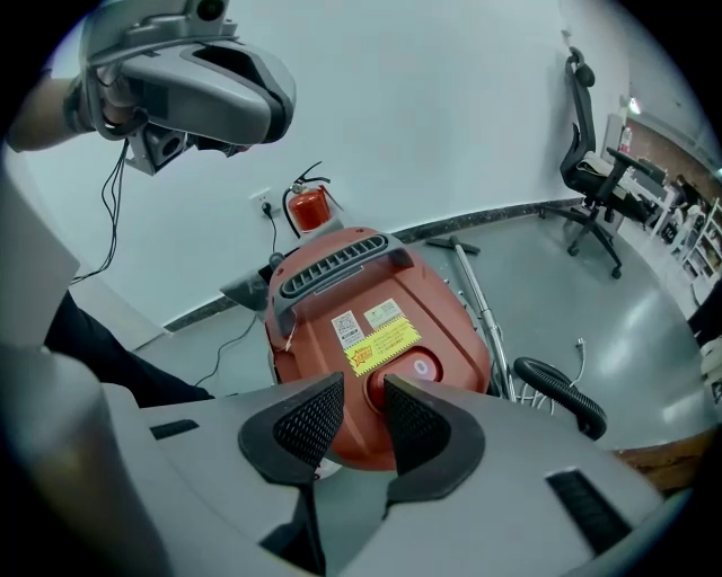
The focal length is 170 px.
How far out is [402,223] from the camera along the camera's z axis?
29.08 inches

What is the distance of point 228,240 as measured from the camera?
587mm

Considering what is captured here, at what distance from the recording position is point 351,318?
5.85 inches

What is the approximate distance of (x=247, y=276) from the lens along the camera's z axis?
26.7 centimetres

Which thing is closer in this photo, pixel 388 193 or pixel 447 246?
pixel 388 193

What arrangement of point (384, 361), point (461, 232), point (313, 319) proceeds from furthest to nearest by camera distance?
point (461, 232)
point (313, 319)
point (384, 361)

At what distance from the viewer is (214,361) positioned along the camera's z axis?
26.00 inches

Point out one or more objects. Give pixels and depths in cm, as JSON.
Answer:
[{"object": "yellow label", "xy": [381, 343], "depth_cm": 12.9}, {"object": "round switch", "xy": [423, 365], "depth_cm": 12.4}]

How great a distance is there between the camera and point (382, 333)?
13.4cm

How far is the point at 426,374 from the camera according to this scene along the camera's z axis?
12.0 cm

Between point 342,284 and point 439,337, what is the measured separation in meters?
0.094

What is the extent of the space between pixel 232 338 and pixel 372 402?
89.6 centimetres

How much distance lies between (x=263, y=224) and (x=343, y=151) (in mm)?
404

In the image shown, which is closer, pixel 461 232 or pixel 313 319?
pixel 313 319

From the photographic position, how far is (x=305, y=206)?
0.487 meters

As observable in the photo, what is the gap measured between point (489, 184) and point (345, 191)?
28.24 inches

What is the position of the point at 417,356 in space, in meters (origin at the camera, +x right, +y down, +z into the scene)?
(0.042, 0.051, 0.121)

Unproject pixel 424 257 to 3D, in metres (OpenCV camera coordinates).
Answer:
(0.290, -0.149, 0.762)
